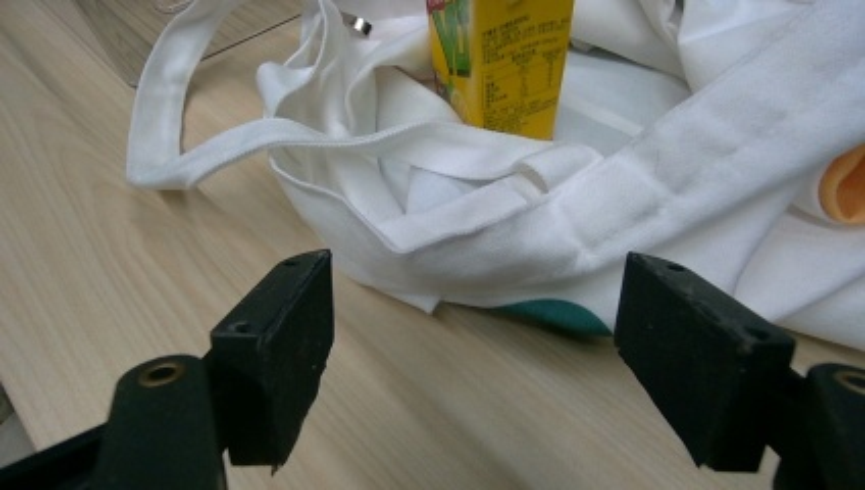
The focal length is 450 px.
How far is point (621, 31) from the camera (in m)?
0.26
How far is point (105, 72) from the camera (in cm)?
29.0
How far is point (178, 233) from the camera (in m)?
0.21
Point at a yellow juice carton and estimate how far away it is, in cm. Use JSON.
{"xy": [500, 39], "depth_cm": 17.2}
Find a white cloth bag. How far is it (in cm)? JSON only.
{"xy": [464, 215], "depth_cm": 15.8}
